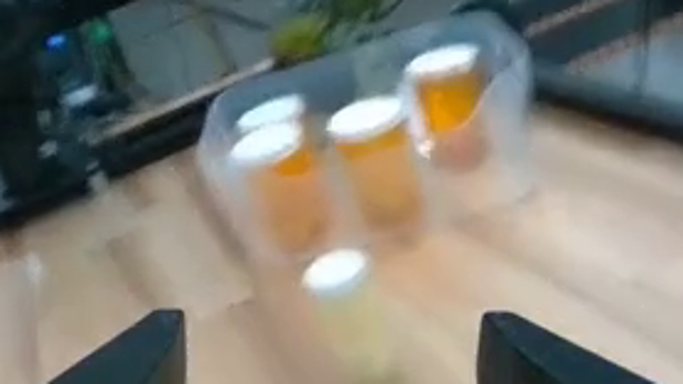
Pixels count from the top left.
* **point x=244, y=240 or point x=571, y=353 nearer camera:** point x=571, y=353
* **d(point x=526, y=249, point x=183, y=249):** 24 centimeters
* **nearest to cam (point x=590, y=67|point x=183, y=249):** point x=183, y=249
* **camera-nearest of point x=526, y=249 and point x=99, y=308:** point x=526, y=249
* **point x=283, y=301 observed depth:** 46 centimeters
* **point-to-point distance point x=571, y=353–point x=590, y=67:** 279 centimeters
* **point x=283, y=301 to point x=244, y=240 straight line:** 7 centimeters
